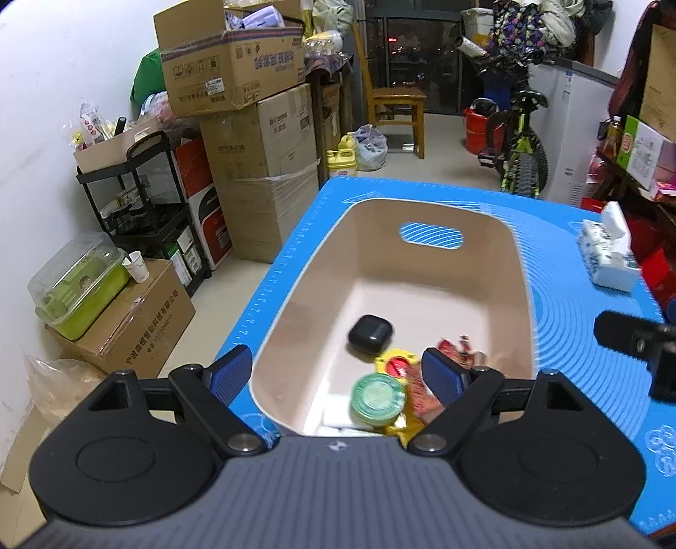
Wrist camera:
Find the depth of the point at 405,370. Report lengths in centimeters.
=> Its depth is about 27.6 cm.
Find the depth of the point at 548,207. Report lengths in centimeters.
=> Its depth is about 58.3 cm.
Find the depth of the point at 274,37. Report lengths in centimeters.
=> Its depth is about 77.2 cm.
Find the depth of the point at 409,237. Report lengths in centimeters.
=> Its depth is about 44.5 cm.
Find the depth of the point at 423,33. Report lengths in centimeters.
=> Its depth is about 227.2 cm.
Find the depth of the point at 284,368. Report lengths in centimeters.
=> Its depth is about 25.8 cm.
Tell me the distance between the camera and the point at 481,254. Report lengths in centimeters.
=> 37.1 cm from the camera.
